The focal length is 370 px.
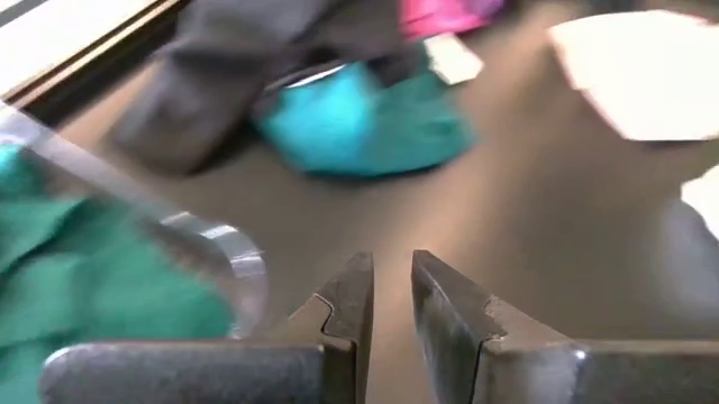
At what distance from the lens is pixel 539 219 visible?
1.003 ft

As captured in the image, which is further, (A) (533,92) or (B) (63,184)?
(A) (533,92)

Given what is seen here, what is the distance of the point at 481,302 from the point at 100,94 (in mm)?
343

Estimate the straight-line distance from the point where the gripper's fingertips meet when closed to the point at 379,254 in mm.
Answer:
165

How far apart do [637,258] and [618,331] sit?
0.225ft

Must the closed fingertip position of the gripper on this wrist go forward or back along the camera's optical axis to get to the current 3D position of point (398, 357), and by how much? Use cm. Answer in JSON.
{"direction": "forward", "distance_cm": 13.7}

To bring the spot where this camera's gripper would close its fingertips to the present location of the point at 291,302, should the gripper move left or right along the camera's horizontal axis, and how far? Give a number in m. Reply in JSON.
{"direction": "left", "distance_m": 0.059}

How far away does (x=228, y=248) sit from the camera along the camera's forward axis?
0.851ft

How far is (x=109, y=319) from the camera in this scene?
190 mm

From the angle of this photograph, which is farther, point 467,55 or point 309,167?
point 467,55

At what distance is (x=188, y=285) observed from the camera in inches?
8.49

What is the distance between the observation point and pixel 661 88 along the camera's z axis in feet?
1.164

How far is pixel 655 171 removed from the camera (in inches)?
13.55

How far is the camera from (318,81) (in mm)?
269

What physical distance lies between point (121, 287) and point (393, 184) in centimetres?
19.8

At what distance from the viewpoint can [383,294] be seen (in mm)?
263

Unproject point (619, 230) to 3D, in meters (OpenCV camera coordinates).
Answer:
(0.223, 0.022, 0.312)

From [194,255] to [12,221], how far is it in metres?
0.097

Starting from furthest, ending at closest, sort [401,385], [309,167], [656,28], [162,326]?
[656,28] → [309,167] → [401,385] → [162,326]

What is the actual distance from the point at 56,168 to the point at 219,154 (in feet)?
0.363

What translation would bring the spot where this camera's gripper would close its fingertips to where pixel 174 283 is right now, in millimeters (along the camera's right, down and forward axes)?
(-120, 27, 102)

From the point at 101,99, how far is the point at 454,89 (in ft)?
1.007

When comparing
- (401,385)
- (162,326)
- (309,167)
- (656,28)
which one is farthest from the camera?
(656,28)

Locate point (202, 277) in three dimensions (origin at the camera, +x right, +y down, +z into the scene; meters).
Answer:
(-0.110, 0.050, 0.249)

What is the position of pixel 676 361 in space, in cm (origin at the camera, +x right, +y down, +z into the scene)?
(3.1, 1.5, 3.5)

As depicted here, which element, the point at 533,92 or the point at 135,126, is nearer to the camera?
the point at 135,126

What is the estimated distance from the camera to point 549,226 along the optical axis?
0.997 feet
